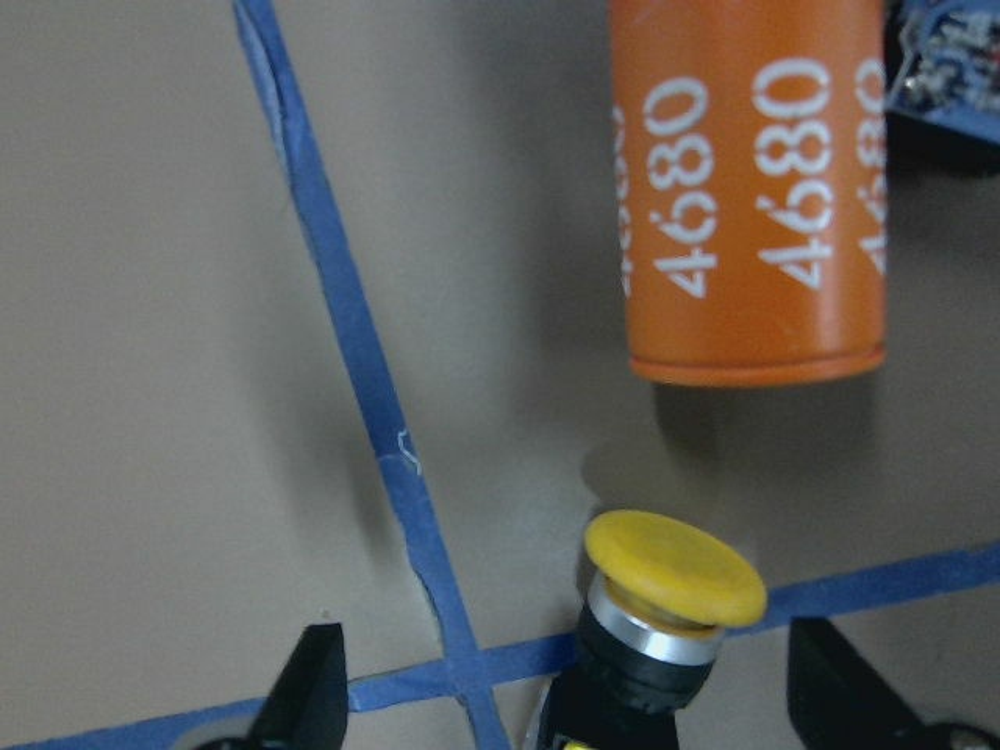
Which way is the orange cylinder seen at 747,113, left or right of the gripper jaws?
Confirmed: right.
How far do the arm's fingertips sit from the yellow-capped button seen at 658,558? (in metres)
roughly 0.032 m
